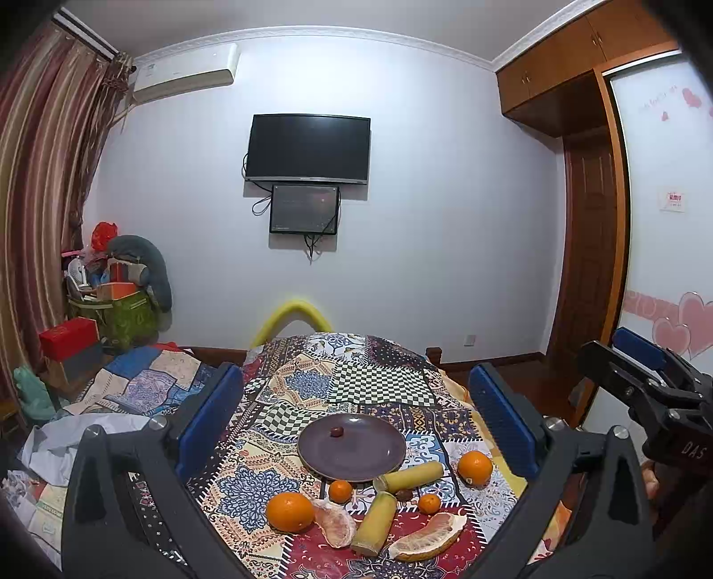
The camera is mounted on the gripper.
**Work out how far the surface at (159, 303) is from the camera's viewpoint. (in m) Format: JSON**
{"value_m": 1.43}

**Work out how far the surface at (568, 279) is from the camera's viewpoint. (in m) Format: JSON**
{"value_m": 1.78}

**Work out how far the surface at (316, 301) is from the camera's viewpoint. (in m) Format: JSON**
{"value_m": 1.70}

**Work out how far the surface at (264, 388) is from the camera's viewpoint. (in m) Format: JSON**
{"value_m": 0.61}

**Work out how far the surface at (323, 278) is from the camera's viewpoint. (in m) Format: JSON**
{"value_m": 1.68}

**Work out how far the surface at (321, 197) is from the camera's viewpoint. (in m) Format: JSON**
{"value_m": 1.51}

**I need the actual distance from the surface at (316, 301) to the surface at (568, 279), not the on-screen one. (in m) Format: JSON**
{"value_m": 2.02}

